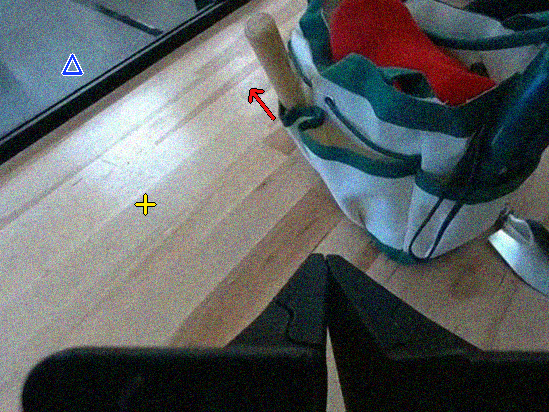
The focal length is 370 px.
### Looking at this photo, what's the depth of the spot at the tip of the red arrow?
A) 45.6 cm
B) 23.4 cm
A)

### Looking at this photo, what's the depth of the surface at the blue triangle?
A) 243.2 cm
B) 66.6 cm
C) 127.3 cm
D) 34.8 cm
A)

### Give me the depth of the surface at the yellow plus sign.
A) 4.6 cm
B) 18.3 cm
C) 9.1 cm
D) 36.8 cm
D)

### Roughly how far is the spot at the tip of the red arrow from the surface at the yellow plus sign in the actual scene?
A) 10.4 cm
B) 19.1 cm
B)

